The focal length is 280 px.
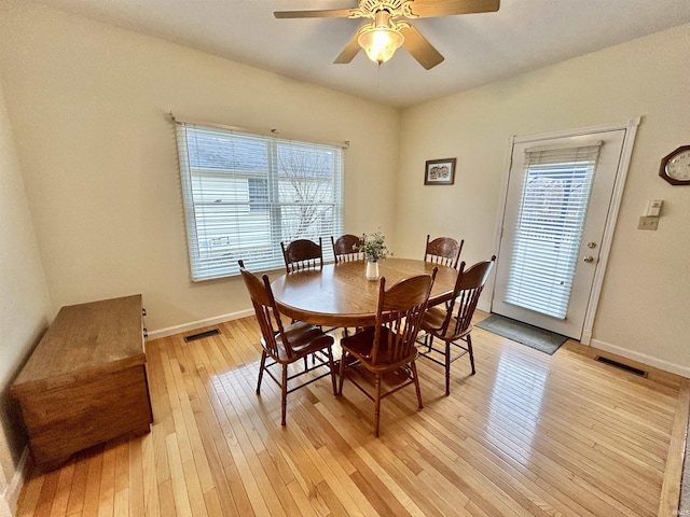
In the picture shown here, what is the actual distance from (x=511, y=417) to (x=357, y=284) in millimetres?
1343

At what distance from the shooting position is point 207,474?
56.7 inches

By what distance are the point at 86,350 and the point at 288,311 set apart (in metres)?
1.20

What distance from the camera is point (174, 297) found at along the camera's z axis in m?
2.77

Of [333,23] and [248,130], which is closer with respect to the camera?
[333,23]

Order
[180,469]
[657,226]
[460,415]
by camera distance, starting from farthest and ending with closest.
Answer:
1. [657,226]
2. [460,415]
3. [180,469]

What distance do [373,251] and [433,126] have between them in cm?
254

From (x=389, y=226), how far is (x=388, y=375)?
2.65m

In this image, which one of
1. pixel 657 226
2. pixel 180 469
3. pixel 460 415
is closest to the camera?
pixel 180 469

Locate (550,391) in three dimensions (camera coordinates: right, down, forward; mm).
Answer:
(1547, 1003, 2088)

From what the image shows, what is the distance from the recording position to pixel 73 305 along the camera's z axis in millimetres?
2271

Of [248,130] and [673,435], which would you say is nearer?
[673,435]

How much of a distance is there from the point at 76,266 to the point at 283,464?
2281 mm

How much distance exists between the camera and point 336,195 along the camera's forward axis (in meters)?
3.71

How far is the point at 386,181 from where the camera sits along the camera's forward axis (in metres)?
4.21

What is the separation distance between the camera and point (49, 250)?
7.08ft

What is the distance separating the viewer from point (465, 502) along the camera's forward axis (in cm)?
131

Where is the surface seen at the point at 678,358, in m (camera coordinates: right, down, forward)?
(2.72, 0.81, 2.26)

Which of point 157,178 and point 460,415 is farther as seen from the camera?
point 157,178

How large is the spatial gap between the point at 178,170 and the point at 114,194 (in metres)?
0.54

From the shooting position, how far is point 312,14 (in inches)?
61.9

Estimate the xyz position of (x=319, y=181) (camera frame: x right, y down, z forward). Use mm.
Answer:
(-321, -977, 3514)

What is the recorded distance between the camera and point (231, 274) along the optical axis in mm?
3061
